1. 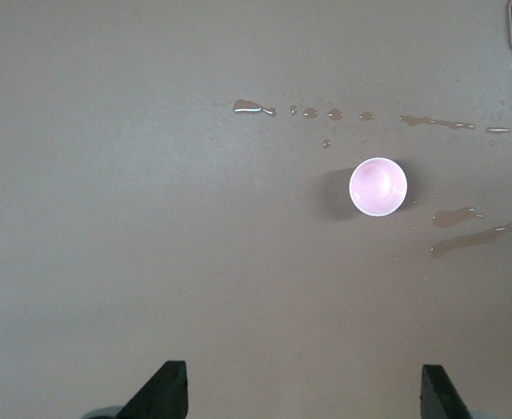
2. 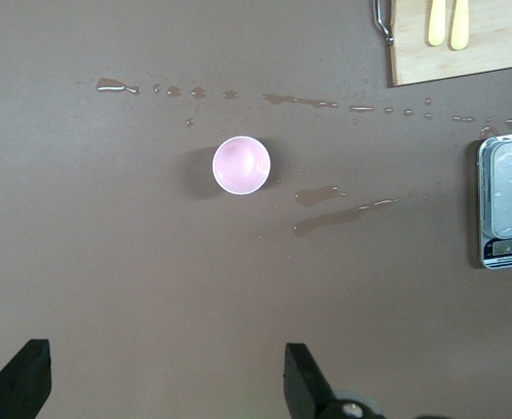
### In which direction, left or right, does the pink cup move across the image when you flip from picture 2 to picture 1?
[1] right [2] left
1

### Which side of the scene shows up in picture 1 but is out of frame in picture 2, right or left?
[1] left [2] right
1

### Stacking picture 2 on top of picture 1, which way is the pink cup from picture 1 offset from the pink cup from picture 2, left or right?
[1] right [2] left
1

